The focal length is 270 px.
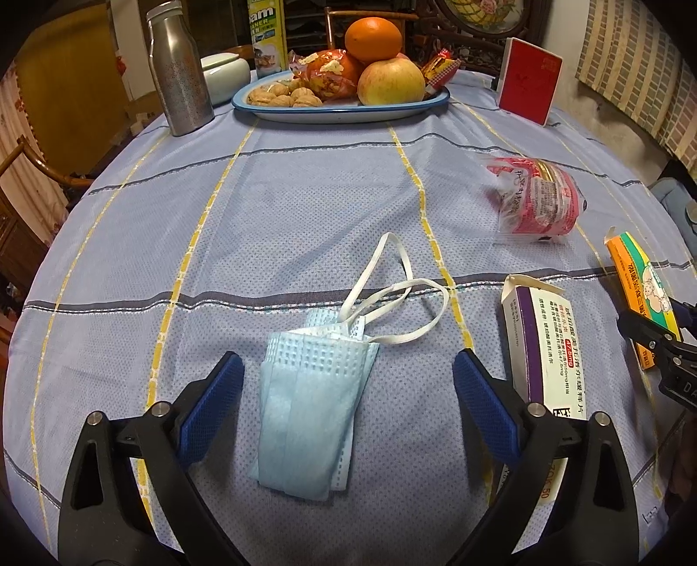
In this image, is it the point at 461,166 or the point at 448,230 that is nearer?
the point at 448,230

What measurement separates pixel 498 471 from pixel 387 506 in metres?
0.05

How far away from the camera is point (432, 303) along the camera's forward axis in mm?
131

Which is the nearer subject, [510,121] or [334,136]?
[334,136]

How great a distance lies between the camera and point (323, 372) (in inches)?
3.07

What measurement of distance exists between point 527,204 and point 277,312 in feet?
0.52

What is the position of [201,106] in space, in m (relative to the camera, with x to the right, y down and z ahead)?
(-0.203, -0.236, 0.271)

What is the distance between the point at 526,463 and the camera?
4.4 cm

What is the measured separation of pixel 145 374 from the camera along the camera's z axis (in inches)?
4.04

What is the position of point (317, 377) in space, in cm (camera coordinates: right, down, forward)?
(-1.0, 3.0, 7.8)

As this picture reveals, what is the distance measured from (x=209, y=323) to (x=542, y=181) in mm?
208

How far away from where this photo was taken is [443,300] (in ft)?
0.43

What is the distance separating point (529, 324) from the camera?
0.10 metres

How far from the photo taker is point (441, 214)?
0.550 feet

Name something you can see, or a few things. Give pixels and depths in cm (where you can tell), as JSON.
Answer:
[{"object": "silver metal bottle", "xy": [176, 70]}, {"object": "red upright box", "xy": [529, 80], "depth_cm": 26.9}]

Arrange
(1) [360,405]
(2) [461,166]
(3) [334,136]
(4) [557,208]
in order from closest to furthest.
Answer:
(1) [360,405] → (4) [557,208] → (2) [461,166] → (3) [334,136]

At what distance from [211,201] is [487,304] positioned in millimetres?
201

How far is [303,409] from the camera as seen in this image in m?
0.07
